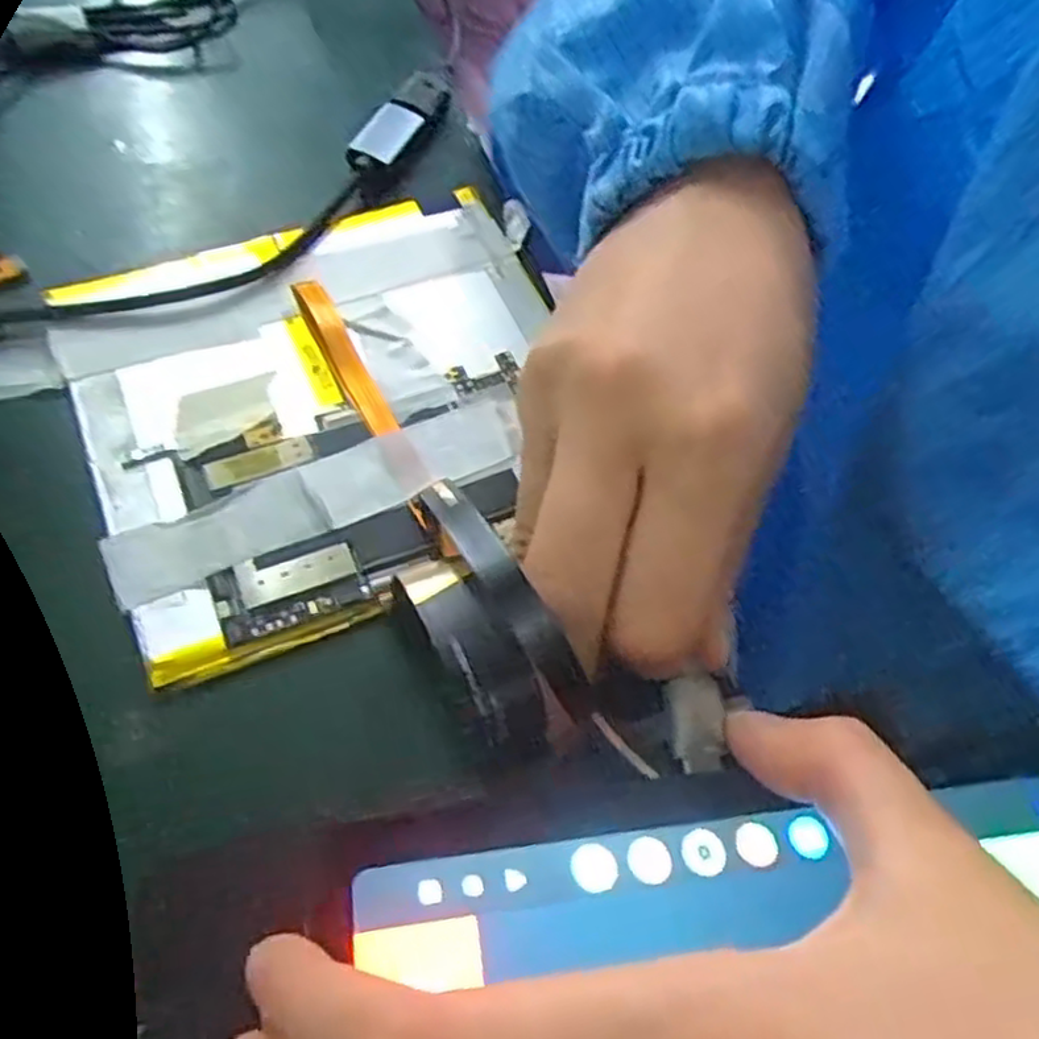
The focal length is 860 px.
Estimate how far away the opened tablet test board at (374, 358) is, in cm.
22.6
